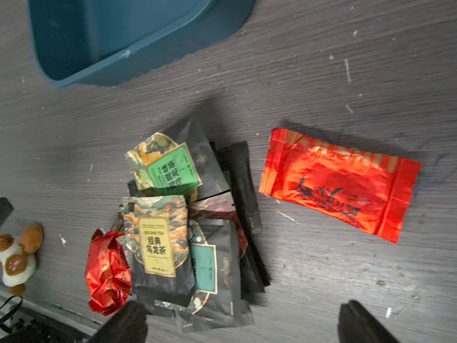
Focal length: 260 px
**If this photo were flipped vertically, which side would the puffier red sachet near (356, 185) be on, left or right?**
right

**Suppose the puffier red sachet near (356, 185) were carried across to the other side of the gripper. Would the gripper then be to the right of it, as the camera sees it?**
yes

